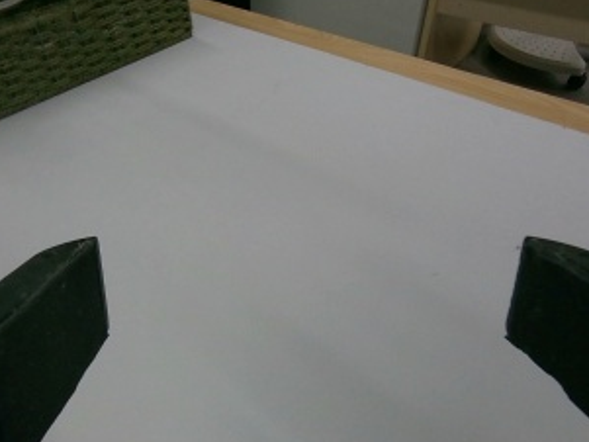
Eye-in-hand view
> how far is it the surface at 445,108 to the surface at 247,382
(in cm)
31.2
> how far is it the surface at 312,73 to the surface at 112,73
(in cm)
22.0
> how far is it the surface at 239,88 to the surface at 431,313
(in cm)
29.6
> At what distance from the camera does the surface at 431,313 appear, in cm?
24.4
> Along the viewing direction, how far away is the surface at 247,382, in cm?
21.3
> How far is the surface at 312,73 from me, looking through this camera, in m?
0.454
